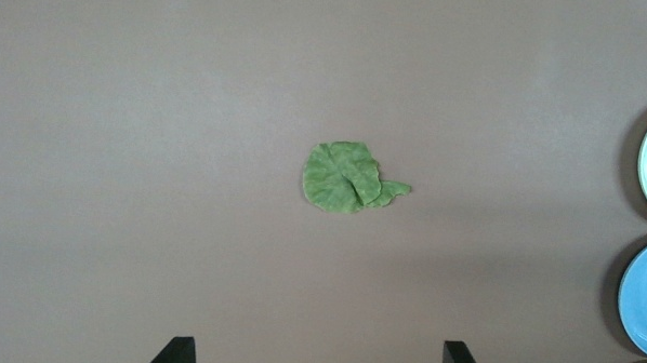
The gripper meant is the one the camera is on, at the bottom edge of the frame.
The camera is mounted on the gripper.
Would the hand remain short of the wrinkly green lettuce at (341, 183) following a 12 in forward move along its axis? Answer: Yes
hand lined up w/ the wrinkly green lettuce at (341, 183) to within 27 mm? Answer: No
